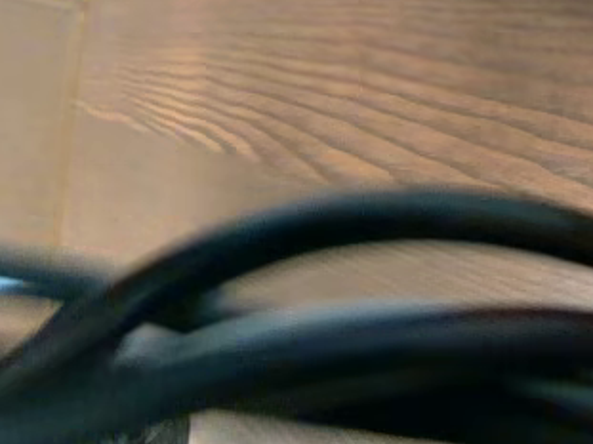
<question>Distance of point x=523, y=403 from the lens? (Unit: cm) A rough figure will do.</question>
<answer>The depth is 7 centimeters.</answer>
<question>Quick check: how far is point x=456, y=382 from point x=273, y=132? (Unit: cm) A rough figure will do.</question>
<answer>My estimate is 36 centimeters.</answer>
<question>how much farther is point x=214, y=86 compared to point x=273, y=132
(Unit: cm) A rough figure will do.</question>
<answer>I'd say 8 centimeters.</answer>
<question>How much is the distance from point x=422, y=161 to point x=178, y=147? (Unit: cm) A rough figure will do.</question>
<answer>That's roughly 30 centimeters.</answer>
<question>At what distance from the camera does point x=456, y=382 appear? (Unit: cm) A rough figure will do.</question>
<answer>Roughly 7 centimeters from the viewpoint.</answer>
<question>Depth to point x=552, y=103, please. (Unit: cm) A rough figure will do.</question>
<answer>Somewhere near 24 centimeters.</answer>
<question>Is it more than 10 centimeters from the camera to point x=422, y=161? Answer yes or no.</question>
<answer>Yes</answer>
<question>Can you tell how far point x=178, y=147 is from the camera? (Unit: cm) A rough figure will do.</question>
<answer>Estimated at 55 centimeters.</answer>
